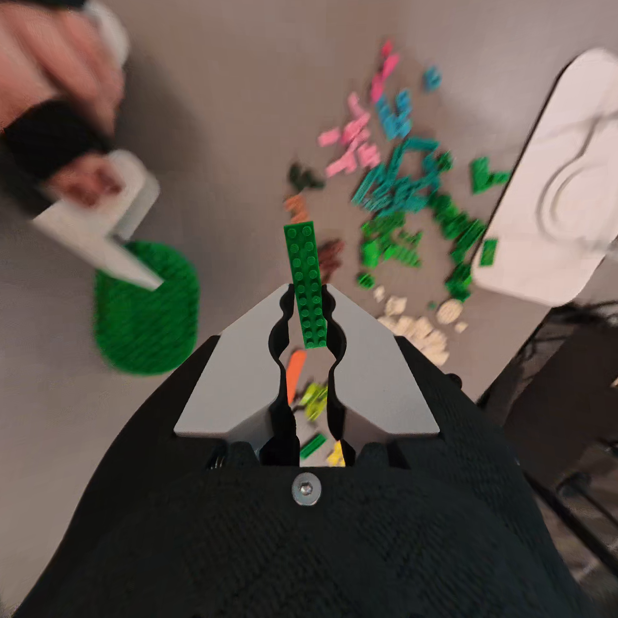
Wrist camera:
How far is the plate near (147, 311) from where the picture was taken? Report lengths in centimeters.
17.8
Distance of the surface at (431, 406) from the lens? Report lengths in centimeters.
7.0
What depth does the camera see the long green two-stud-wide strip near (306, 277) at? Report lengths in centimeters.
14.9
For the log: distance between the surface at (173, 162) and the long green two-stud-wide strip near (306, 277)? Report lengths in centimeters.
16.9
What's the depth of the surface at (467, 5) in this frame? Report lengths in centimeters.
21.0
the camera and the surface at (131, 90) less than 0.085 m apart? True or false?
false
